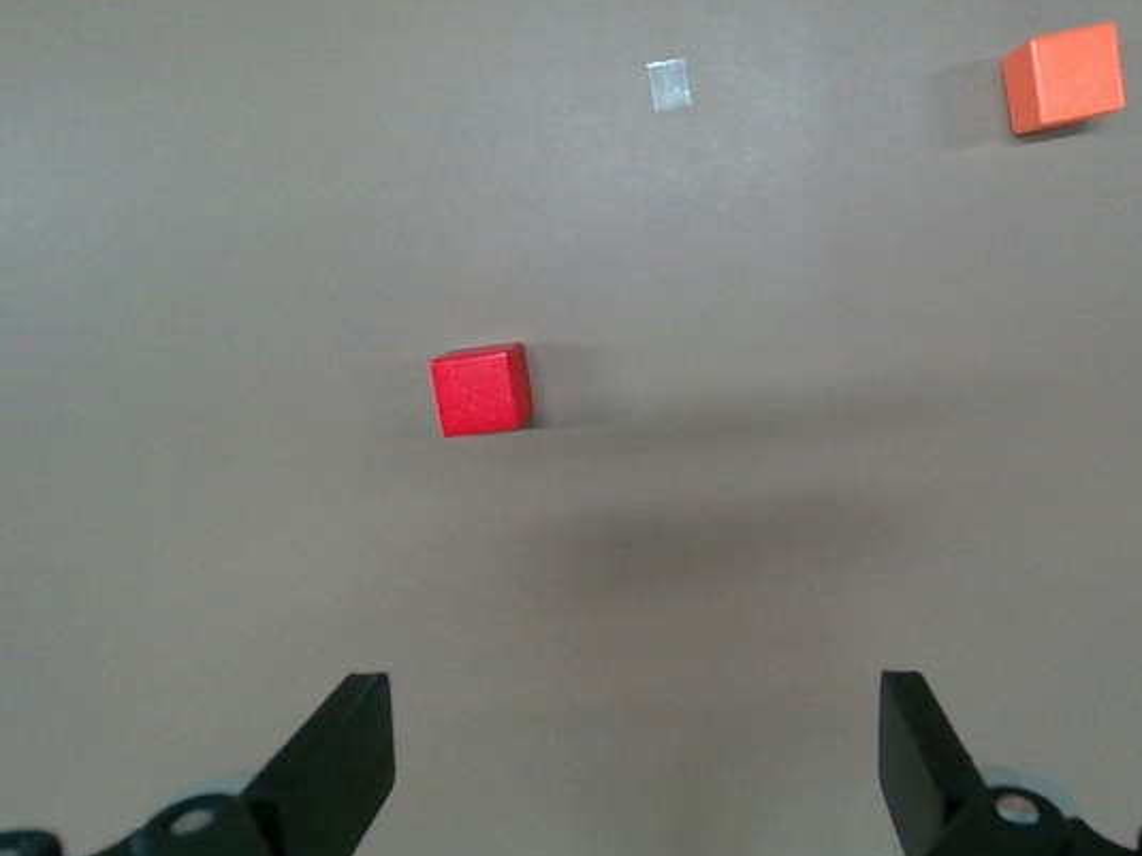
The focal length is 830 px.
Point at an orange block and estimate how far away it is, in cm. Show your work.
Location: (1066, 77)
Edge pixels: (1054, 32), (1072, 124)
Apparent size = sqrt((1072 - 1054)**2 + (124 - 32)**2) = 94 px
Actual size ~ 5.3 cm
Distance from the camera = focal length * actual size / apparent size = 830 * 5.3 / 94 = 46.8 cm
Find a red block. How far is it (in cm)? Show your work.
Location: (481, 393)
Edge pixels: (434, 398), (533, 383)
Apparent size = sqrt((533 - 434)**2 + (398 - 383)**2) = 100 px
Actual size ~ 6.3 cm
Distance from the camera = focal length * actual size / apparent size = 830 * 6.3 / 100 = 52.3 cm
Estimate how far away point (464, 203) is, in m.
0.530
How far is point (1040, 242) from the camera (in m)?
0.526
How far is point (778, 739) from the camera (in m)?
0.584
